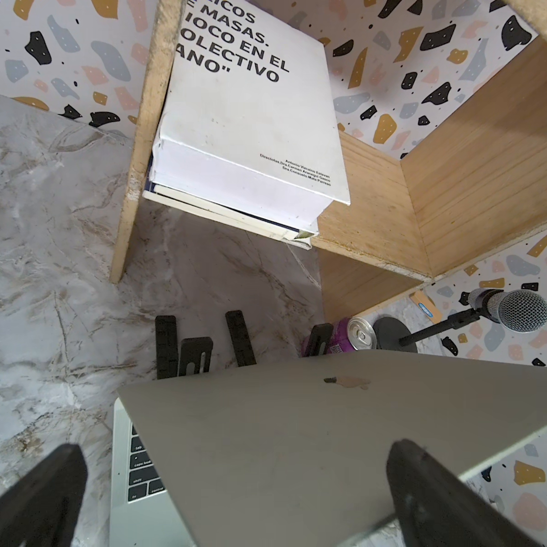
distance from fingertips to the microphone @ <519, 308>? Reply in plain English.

Measured at the fingertips, my distance to the microphone @ <519, 308> is 44.1 cm.

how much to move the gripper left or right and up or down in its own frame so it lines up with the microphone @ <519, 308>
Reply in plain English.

In the tool frame, pointing the fingers straight at the microphone @ <519, 308> calls for a shift of 34.2 cm right and 10.4 cm down.

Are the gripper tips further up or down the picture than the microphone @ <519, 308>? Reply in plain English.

In the picture, the gripper tips appear further down.

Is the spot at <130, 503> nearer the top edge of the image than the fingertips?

No.

